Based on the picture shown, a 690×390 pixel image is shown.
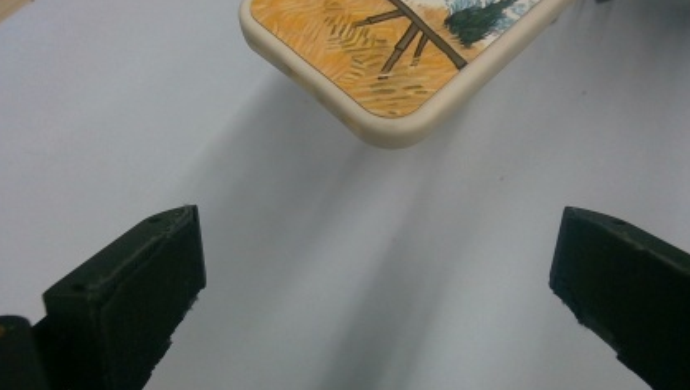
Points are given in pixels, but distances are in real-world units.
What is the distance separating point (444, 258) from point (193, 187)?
0.140m

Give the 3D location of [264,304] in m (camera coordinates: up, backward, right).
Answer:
(-0.052, -0.171, -0.038)

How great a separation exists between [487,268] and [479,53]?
0.109 metres

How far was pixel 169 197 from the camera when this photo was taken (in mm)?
196

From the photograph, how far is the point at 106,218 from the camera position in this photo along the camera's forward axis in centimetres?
19.0

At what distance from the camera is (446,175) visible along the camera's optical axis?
0.202m

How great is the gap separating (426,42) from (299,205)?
0.109m

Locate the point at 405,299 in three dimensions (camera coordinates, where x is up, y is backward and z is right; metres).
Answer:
(-0.050, -0.172, 0.029)

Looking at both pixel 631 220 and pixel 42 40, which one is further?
pixel 42 40

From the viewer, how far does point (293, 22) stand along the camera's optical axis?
0.125 m

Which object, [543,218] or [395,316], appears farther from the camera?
[543,218]

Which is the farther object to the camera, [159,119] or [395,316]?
[159,119]

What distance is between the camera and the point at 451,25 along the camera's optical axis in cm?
11.6

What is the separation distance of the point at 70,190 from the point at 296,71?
16.2 centimetres

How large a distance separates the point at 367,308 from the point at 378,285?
1.2cm

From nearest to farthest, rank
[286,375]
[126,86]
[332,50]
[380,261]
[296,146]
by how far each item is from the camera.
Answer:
[332,50]
[286,375]
[380,261]
[296,146]
[126,86]

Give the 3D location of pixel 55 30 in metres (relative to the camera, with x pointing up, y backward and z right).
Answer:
(0.117, -0.253, -0.206)

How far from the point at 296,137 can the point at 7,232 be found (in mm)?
160

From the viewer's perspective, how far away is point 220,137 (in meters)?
0.213

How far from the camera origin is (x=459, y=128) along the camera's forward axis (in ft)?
0.708

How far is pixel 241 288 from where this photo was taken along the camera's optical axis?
174mm

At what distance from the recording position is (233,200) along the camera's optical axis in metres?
0.195

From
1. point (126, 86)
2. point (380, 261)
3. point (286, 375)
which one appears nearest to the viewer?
point (286, 375)
